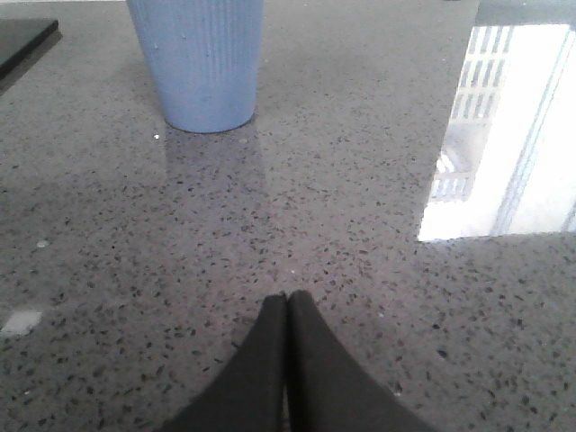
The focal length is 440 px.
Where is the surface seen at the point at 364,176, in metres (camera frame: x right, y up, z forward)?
(0.037, 0.015, 0.227)

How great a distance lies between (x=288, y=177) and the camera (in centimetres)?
22.6

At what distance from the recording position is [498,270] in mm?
175

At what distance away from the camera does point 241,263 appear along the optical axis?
0.18 meters

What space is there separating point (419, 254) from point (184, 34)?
157 mm

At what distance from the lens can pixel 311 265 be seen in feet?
0.58

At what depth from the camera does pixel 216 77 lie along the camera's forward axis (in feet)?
0.79

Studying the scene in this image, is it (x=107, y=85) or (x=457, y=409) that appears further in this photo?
(x=107, y=85)

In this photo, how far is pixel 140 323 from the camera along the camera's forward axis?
0.500 ft

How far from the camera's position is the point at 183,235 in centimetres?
18.9

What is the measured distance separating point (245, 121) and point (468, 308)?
17.1 centimetres

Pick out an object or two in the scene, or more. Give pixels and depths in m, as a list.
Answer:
- pale blue ribbed cup (200, 58): 0.233 m

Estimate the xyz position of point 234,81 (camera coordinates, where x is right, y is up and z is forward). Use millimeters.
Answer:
(-32, 70, 248)

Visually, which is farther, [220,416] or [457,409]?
[457,409]

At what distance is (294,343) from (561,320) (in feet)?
0.38

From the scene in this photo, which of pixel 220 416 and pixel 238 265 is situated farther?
pixel 238 265

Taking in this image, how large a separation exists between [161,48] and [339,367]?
0.21 meters

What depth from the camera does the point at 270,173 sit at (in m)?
0.23
